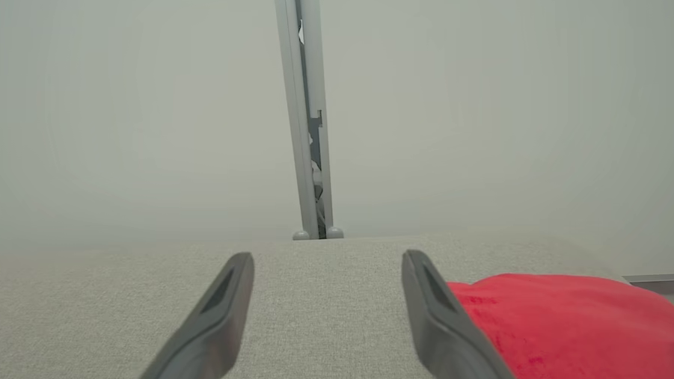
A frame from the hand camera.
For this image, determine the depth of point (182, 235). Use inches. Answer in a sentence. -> Point (182, 235) sits 32.8 in from the camera.
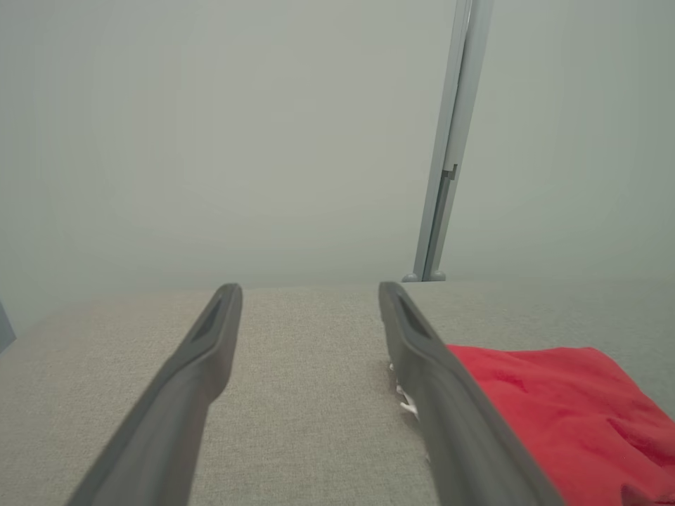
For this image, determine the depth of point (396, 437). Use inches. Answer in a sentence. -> Point (396, 437) sits 10.7 in from the camera.
